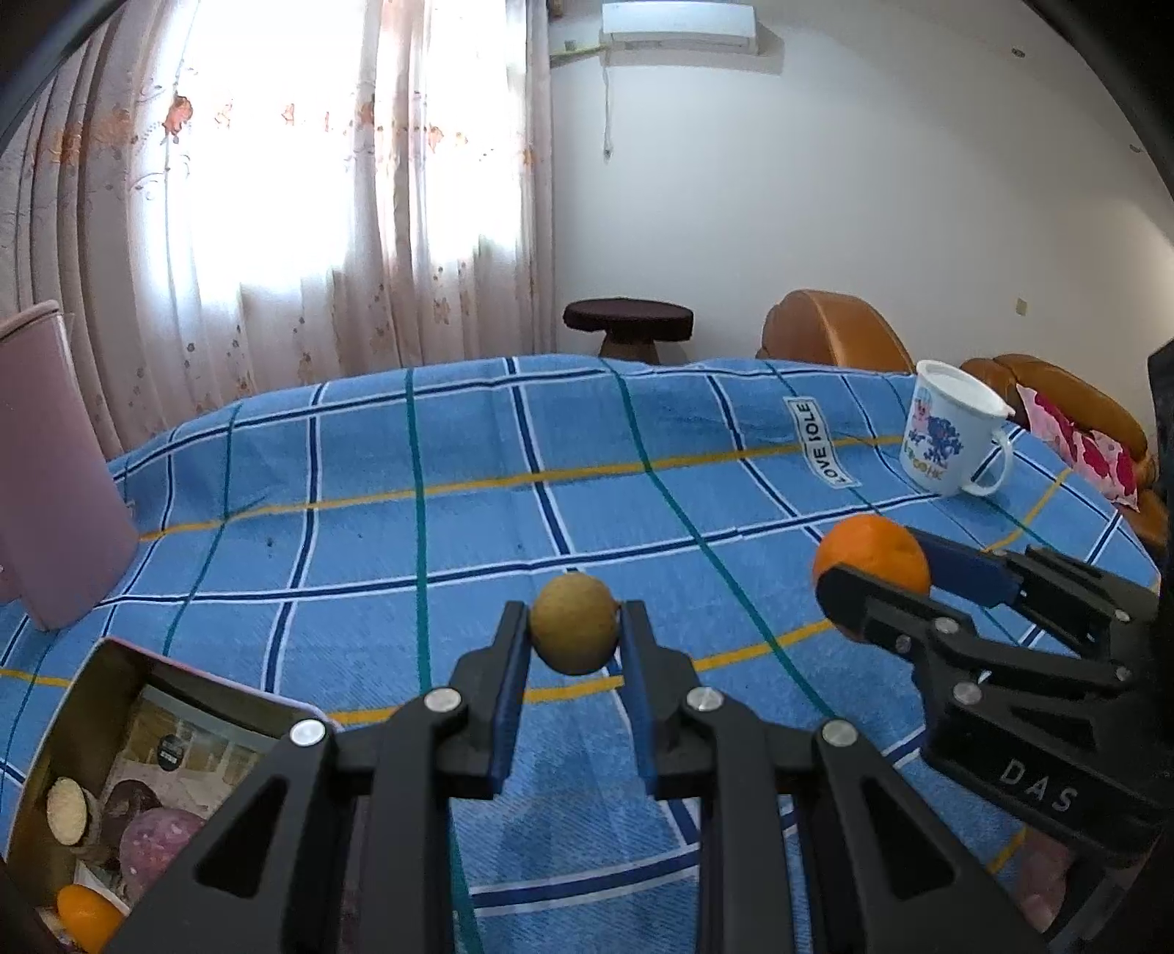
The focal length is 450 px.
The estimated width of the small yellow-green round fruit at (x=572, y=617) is 0.9 inches.
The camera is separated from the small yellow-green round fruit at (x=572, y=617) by 4.3 inches.
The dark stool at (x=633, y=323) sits 72.3 inches from the camera.
